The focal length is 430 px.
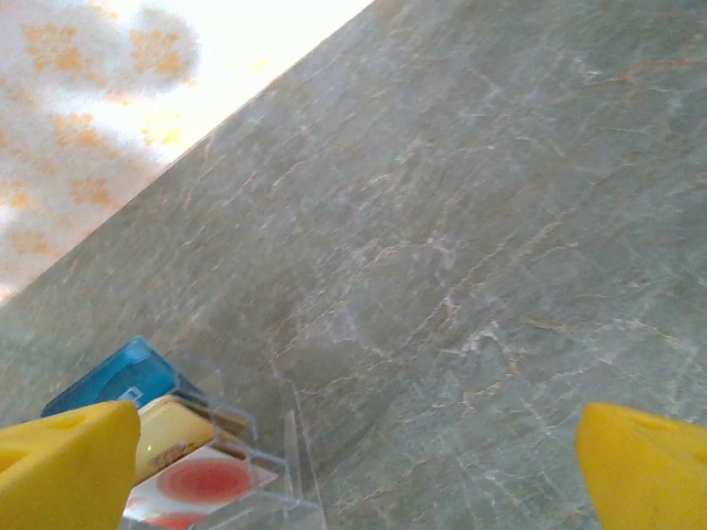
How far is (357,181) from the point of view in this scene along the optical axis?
346mm

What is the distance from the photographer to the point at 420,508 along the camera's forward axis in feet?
0.73

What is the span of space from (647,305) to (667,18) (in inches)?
7.14

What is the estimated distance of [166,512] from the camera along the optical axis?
0.823 ft

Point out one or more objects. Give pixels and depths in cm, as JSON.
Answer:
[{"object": "blue credit card", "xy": [116, 377], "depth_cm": 22.7}, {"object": "tray", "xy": [293, 442], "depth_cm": 28.0}, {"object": "gold-yellow credit card", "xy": [177, 433], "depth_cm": 22.2}]

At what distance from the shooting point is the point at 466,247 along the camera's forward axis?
0.881 feet

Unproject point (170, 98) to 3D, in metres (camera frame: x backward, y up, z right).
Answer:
(-0.484, 0.184, -0.211)

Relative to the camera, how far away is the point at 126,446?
0.291 ft

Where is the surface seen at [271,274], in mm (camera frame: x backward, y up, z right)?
(-357, -11, -72)

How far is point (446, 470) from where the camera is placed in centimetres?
22.3

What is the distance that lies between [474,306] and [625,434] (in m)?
0.17

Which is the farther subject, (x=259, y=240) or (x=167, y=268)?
(x=167, y=268)

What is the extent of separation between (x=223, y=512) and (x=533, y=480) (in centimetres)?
18.1

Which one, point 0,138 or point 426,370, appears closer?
point 426,370

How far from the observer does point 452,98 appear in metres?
0.33

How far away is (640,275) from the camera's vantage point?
21.0cm

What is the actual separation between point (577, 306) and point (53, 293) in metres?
0.64

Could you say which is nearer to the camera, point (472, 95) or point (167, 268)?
point (472, 95)
